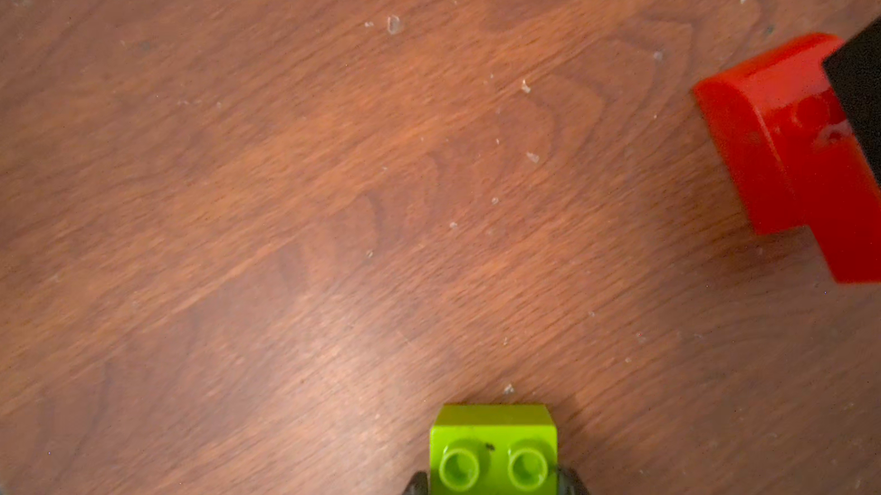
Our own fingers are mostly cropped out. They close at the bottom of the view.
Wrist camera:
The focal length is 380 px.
With depth held fixed, what translation aligns the gripper with the lime green studded brick? Reply in plain English.
Needs 0.2 cm left and 1.3 cm up to point at the lime green studded brick.
